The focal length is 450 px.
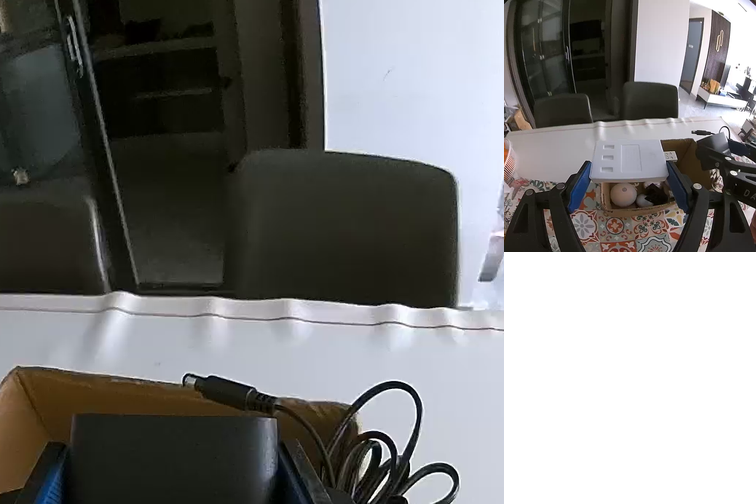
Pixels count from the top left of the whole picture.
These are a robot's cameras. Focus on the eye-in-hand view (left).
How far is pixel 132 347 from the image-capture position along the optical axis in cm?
50.7

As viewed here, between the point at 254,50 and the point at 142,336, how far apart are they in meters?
1.174

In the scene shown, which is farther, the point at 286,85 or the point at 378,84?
the point at 286,85

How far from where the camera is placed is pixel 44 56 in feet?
4.255

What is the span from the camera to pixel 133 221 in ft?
7.438

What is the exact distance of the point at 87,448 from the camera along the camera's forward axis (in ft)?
0.305

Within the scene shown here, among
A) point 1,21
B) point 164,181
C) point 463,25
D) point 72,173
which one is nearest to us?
point 463,25

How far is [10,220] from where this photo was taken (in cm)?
63.4

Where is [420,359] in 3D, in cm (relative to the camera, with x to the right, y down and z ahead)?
(19.8, 11.4, 48.4)

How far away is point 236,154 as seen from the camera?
5.352 feet

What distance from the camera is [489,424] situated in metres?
0.400

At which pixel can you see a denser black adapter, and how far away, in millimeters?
(169, 493), 89 millimeters

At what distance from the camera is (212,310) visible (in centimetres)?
55.9

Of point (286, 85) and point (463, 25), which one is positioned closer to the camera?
point (463, 25)

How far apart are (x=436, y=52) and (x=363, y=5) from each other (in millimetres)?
241

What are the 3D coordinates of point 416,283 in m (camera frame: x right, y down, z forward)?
(0.267, 0.042, 0.696)

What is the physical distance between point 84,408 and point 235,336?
0.845ft

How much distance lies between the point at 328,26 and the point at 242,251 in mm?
770
